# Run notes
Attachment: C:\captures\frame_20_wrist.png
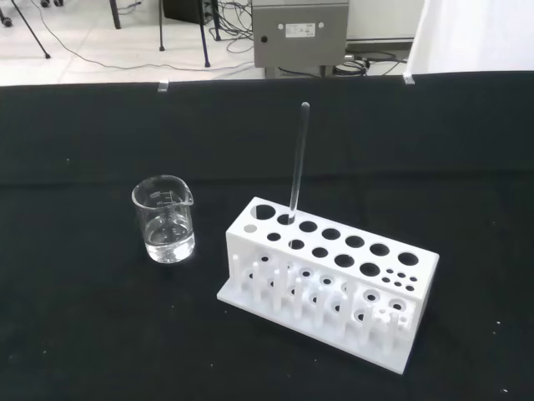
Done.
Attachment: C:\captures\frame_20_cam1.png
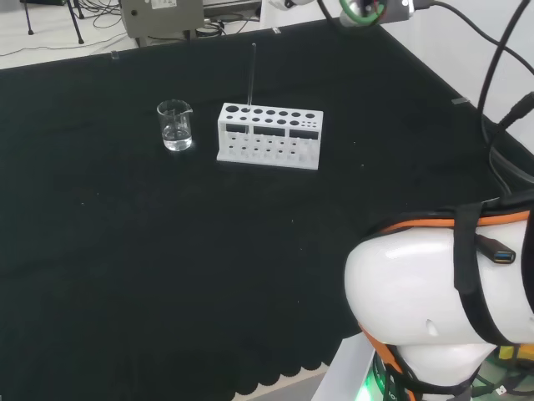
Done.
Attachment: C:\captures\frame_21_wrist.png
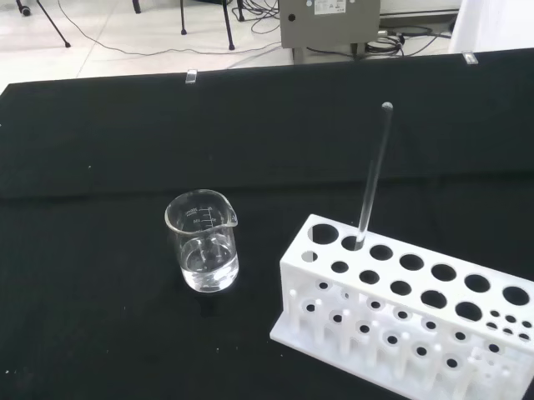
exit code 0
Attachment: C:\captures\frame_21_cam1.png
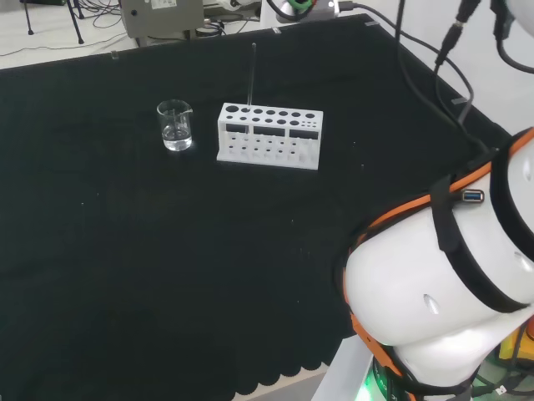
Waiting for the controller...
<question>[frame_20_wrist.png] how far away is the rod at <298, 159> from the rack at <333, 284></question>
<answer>14.1 cm</answer>
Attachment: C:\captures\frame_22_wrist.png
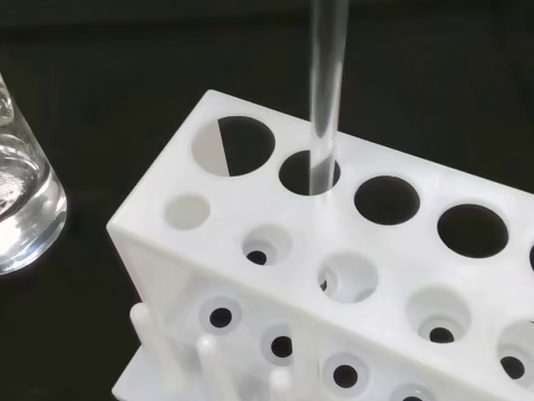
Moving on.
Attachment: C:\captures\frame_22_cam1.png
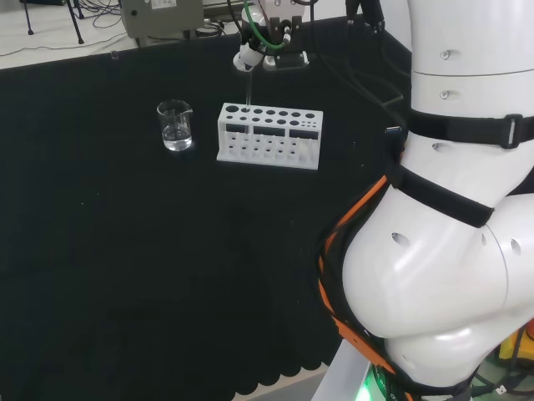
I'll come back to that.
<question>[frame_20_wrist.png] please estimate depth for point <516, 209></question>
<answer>73.8 cm</answer>
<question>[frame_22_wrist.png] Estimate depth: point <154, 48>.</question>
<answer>40.8 cm</answer>
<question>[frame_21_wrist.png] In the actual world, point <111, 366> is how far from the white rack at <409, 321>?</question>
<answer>28.9 cm</answer>
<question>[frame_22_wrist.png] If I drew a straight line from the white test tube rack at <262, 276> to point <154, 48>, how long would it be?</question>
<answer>23.5 cm</answer>
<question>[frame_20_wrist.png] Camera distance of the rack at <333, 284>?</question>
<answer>55.2 cm</answer>
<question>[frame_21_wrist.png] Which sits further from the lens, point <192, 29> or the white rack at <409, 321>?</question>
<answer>point <192, 29></answer>
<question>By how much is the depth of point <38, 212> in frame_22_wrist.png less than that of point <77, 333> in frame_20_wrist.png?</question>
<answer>27.3 cm</answer>
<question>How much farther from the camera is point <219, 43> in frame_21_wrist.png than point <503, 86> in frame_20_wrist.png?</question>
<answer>165.6 cm</answer>
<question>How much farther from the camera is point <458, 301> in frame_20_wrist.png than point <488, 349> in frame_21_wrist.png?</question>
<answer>19.5 cm</answer>
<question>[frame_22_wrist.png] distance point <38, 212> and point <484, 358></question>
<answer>20.9 cm</answer>
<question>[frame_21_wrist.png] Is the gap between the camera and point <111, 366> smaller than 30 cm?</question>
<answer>no</answer>
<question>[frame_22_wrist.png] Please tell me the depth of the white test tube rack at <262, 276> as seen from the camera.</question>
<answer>21.5 cm</answer>
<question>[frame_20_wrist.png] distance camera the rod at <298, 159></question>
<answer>53.5 cm</answer>
